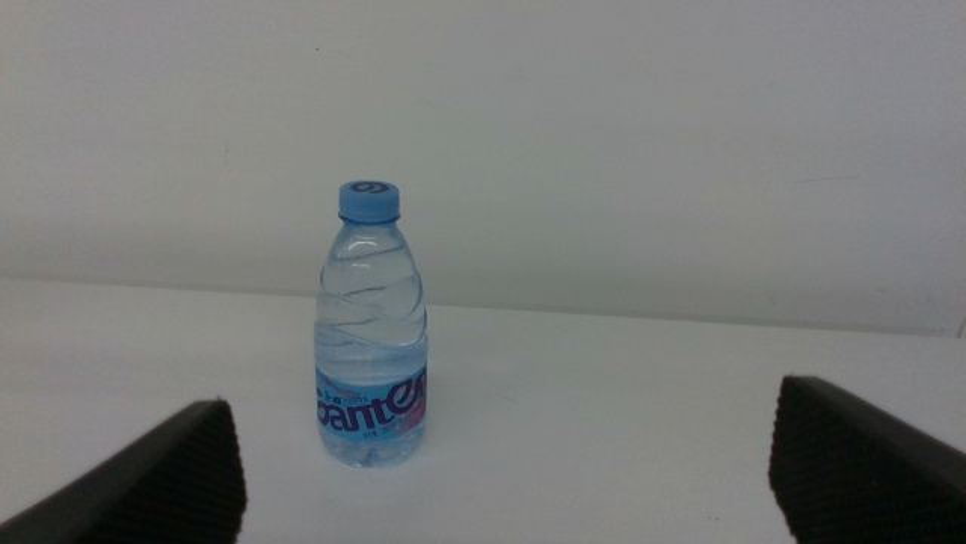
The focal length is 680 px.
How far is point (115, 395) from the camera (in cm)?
44.5
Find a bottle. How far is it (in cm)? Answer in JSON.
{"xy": [370, 309], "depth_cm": 36.2}
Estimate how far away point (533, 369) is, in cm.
52.0
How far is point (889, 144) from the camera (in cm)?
58.6
